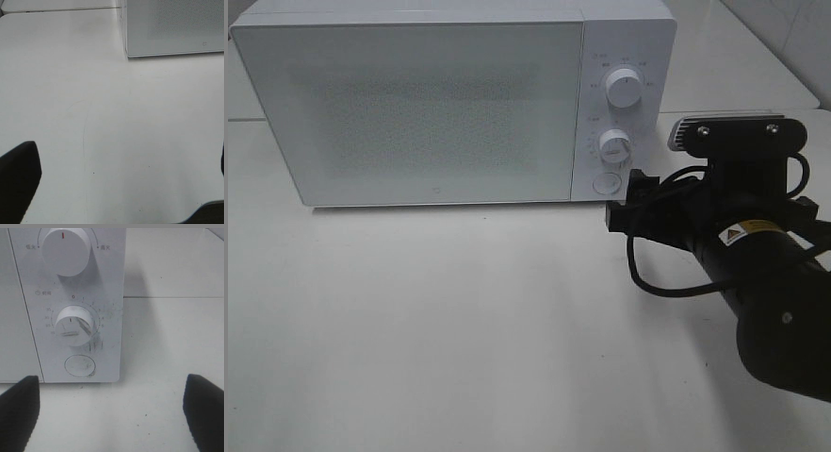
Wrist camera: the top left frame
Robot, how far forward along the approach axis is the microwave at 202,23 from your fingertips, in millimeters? 412 mm
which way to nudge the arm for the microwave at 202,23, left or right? right
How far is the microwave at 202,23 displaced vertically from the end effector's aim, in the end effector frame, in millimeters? up 53 mm
